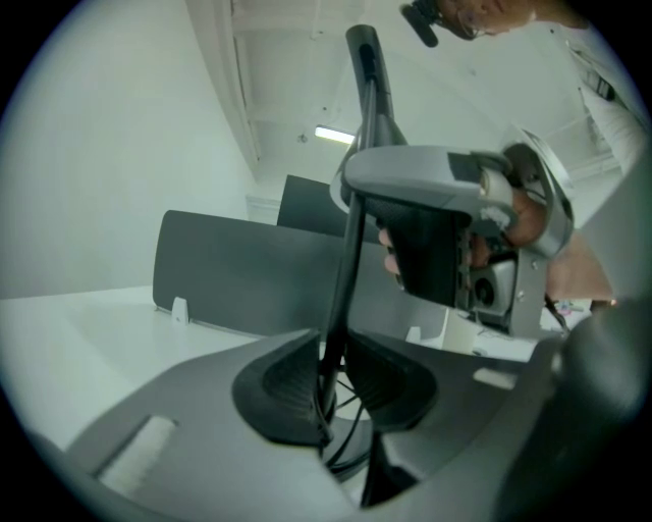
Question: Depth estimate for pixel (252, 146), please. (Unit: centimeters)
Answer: 244.7 centimeters

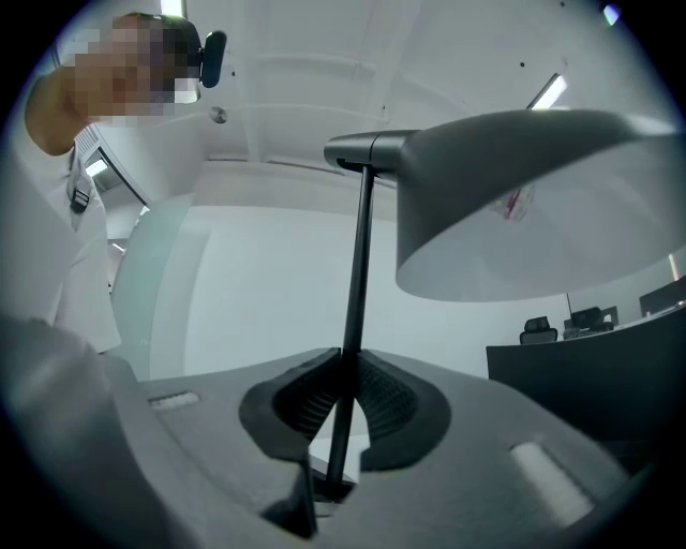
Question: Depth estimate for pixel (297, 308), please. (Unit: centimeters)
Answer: 132.7 centimeters

